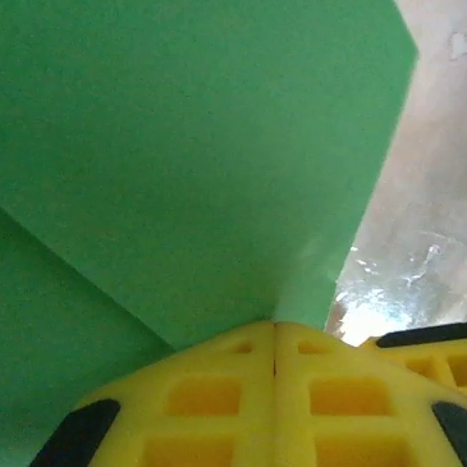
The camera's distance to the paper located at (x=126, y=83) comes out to 6.0 centimetres.
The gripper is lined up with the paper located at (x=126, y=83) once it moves 1.8 centimetres left and 5.4 centimetres up.
